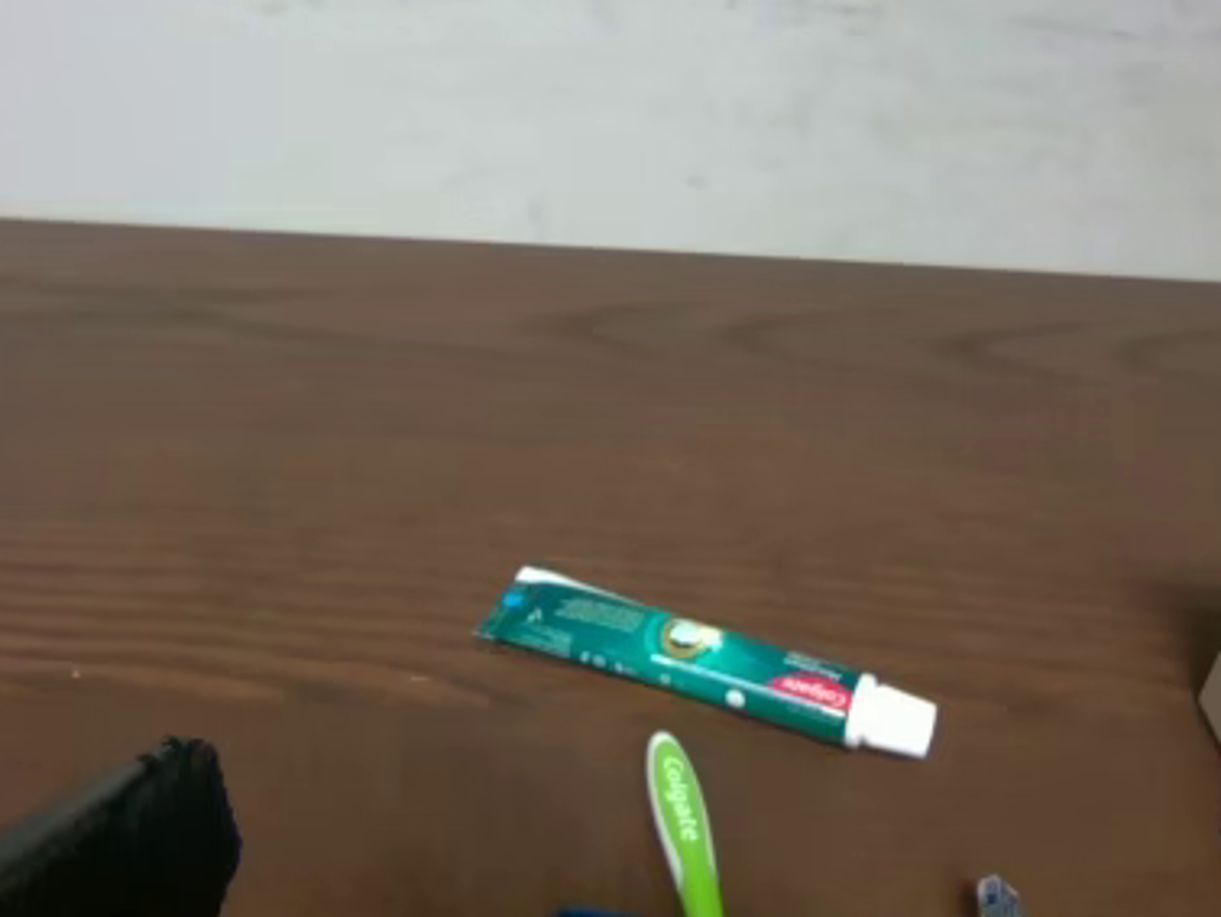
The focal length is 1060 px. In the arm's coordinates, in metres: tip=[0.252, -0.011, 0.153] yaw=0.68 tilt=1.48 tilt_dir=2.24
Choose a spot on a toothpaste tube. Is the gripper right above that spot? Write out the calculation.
Toothpaste tube: at (561, 620)
Where the gripper would land: below the image
Error right in the image: about -0.031 m
Error up in the image: about 0.188 m
Image right, in the arm's axes = (cos(yaw), sin(yaw)) = (cos(0.68), sin(0.68)) = (0.778, 0.629)
Image up, in the arm's axes = (-sin(yaw), cos(yaw)) = (-0.629, 0.778)
Move = error right * image right + error up * image up = -0.031 * (0.778, 0.629) + 0.188 * (-0.629, 0.778) = (-0.142, 0.127) m
Target = tip + move = (0.252, -0.011) + (-0.142, 0.127) = (0.110, 0.116) m
Length of the move = sqrt((-0.142)^2 + 0.127^2) = 0.191 m
Lined up (within 0.02 m)? 0.191 >= 0.02, so no
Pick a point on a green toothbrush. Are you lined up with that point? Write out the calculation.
Green toothbrush: at (672, 772)
Where the gripper would land: below the image
Error right in the image: about 0.006 m
Error up in the image: about 0.126 m
Image right, in the arm's axes = (cos(yaw), sin(yaw)) = (cos(0.68), sin(0.68)) = (0.778, 0.629)
Image up, in the arm's axes = (-sin(yaw), cos(yaw)) = (-0.629, 0.778)
Move = error right * image right + error up * image up = 0.006 * (0.778, 0.629) + 0.126 * (-0.629, 0.778) = (-0.075, 0.102) m
Target = tip + move = (0.252, -0.011) + (-0.075, 0.102) = (0.177, 0.091) m
Length of the move = sqrt((-0.075)^2 + 0.102^2) = 0.127 m
Lined up (within 0.02 m)? 0.127 >= 0.02, so no
